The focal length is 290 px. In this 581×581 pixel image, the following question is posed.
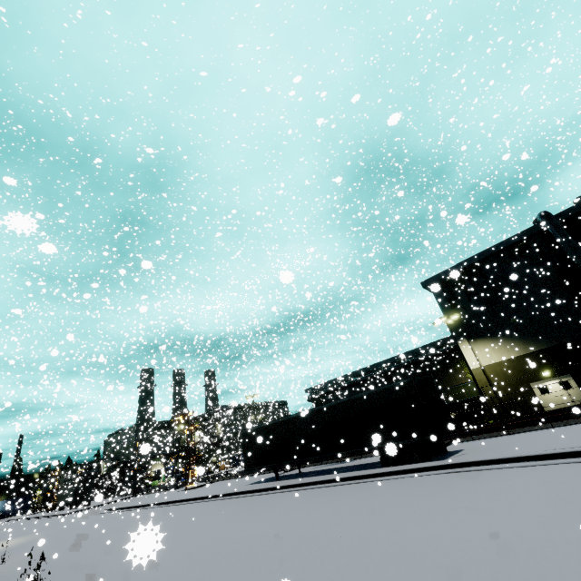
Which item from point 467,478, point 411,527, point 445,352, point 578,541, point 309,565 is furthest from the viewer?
point 445,352

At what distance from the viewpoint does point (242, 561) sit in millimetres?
7047

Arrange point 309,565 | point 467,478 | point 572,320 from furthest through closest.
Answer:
point 572,320 > point 467,478 > point 309,565

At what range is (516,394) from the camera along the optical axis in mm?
27281

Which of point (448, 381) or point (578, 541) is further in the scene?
point (448, 381)

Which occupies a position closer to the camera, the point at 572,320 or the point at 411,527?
the point at 411,527

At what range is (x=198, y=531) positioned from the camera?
37.5 ft

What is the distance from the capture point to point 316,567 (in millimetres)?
5742

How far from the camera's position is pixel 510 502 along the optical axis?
6816 millimetres

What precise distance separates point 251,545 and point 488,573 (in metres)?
6.39

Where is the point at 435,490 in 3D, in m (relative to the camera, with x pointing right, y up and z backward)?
(4.67, -6.45, -9.37)

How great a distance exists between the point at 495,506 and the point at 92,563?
1318 cm

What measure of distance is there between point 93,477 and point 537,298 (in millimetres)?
101841

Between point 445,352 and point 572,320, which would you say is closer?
point 572,320

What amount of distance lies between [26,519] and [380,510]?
76538 millimetres

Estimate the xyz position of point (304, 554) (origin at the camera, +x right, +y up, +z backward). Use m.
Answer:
(0.32, -5.98, -6.59)

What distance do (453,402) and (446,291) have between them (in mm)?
12315

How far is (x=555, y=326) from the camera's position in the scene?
86.5ft

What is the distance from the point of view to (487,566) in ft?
14.5

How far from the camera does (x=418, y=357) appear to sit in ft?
139

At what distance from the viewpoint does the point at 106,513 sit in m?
28.9

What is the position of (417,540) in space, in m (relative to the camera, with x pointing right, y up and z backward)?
(2.58, -5.10, -5.92)

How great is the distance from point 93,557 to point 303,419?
1169 centimetres
